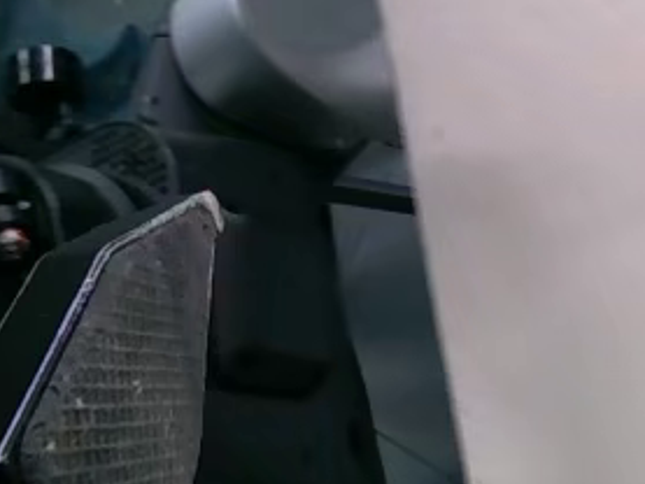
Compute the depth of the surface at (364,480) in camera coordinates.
0.333 meters
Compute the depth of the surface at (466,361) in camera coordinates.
0.138 meters
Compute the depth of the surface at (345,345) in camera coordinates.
0.340 meters
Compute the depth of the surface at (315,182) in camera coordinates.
0.359 meters
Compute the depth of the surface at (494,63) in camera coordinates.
0.150 meters
